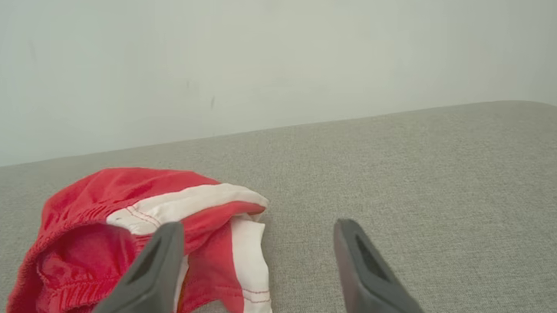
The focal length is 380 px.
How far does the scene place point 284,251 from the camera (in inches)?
10.67

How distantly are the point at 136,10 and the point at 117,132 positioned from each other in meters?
0.209

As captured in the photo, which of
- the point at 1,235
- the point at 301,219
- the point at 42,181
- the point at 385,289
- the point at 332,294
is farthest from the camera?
the point at 42,181

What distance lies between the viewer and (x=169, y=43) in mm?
625

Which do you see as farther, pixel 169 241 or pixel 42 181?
pixel 42 181

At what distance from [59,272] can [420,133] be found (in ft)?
1.205

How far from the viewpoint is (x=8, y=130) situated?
2.269ft

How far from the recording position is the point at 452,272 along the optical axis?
23.5 cm

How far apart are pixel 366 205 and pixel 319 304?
0.354 ft

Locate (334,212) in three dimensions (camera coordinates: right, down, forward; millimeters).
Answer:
(46, 45, 305)

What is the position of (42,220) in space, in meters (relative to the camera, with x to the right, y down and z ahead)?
(-0.157, 0.042, 0.240)

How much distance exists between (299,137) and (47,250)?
0.993 ft

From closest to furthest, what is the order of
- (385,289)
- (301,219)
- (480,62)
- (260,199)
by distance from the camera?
(385,289) → (260,199) → (301,219) → (480,62)

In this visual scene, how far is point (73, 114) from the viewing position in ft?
2.219

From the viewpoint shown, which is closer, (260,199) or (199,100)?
(260,199)

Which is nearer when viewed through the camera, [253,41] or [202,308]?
[202,308]

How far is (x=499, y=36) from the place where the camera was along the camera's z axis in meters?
0.604

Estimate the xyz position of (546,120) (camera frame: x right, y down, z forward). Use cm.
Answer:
(30.0, -4.0, 43.0)

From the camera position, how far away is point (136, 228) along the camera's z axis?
19.0cm

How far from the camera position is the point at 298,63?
632 mm

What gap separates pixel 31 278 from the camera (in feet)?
0.694

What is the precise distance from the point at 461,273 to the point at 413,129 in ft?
0.746

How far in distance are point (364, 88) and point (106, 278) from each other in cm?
53.0
